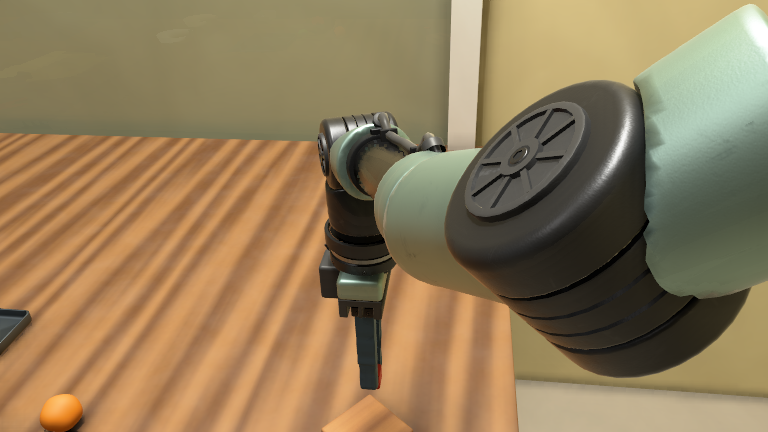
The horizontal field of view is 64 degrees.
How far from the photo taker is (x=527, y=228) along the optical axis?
179 millimetres

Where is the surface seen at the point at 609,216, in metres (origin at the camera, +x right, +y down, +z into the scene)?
(0.063, 0.000, 0.170)

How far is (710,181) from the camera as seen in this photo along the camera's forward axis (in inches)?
6.32

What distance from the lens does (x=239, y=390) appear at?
0.756m

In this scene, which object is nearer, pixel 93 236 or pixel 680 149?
pixel 680 149

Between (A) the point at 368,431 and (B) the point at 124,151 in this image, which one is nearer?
(A) the point at 368,431

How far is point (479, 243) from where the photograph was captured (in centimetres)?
19.4

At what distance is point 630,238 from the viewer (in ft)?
0.571

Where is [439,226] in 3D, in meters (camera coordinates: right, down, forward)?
(0.023, 0.004, 0.248)

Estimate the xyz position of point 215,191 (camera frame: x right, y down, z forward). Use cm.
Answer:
(-33.4, -4.8, 120.6)

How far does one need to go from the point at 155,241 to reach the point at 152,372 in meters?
0.326

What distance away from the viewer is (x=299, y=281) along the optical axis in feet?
3.099

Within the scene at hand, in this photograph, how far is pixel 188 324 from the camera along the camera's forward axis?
865 millimetres

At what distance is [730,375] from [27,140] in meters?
1.911

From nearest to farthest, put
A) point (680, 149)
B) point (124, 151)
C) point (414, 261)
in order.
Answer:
point (680, 149)
point (414, 261)
point (124, 151)

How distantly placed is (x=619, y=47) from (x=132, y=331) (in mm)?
1062

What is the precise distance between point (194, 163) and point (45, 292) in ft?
1.505

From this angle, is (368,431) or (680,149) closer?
(680,149)

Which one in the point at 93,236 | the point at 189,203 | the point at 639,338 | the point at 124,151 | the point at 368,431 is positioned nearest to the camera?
the point at 639,338

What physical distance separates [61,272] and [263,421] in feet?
1.605

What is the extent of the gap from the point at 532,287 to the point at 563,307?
12 millimetres

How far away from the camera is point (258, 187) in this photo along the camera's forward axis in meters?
1.215

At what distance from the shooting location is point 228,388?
2.490 ft
